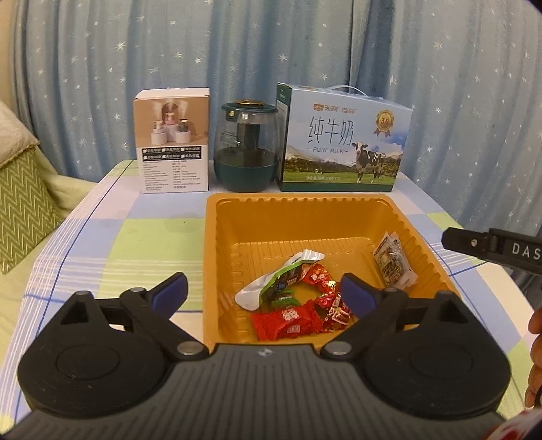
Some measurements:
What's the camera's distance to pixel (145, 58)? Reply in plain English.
I'd estimate 64.3 centimetres.
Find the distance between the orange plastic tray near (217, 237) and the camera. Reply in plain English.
It's 26.9 centimetres away.
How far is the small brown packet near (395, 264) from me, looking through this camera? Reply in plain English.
Its depth is about 29.0 centimetres.
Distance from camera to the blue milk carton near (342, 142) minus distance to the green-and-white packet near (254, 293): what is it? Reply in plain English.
20.7 centimetres more distance.
